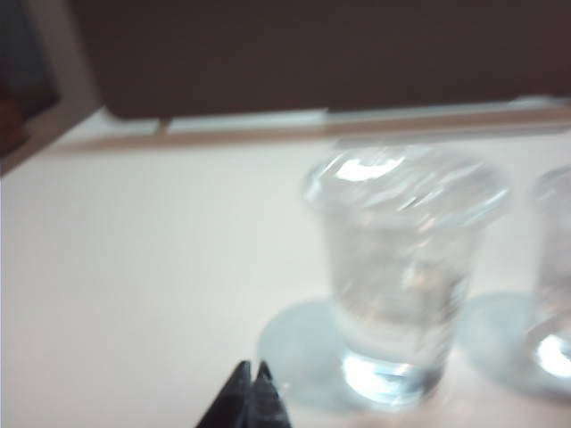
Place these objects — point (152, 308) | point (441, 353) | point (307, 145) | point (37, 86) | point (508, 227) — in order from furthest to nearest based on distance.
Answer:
point (37, 86)
point (307, 145)
point (508, 227)
point (152, 308)
point (441, 353)

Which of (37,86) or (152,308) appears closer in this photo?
(152,308)

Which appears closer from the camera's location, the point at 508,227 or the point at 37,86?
the point at 508,227

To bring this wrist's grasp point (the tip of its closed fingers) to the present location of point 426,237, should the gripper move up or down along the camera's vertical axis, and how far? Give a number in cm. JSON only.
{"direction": "up", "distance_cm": 2.8}

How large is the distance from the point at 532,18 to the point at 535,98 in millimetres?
188

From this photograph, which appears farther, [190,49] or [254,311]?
[190,49]

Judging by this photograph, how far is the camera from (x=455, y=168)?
21.31 inches

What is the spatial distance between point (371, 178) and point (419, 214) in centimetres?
3.7

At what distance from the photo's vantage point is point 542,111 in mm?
727

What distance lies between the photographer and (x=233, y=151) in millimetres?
662

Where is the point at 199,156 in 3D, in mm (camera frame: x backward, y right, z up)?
(-651, -151, 94)

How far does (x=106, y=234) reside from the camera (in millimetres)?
454

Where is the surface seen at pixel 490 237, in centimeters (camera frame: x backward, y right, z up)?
(-40.1, 19.4, -2.2)

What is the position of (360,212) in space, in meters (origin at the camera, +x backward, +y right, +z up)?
(-0.176, 0.030, 0.001)

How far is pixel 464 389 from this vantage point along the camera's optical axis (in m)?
0.258

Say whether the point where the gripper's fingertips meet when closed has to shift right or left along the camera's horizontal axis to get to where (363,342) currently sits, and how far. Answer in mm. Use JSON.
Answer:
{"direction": "right", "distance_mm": 48}

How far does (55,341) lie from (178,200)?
23.8 centimetres

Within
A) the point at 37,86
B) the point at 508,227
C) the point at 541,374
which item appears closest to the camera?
the point at 541,374

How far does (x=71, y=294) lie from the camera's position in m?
0.366

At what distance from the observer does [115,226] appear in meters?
0.471

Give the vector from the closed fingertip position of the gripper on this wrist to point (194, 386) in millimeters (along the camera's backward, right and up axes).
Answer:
(-178, -57, -77)

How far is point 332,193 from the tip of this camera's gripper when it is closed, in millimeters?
110

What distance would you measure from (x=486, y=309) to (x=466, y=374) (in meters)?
0.069

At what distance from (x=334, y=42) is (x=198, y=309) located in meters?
0.525

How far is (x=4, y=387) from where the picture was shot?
281 millimetres

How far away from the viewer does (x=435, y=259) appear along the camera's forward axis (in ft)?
0.608

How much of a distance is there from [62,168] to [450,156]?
1.945ft
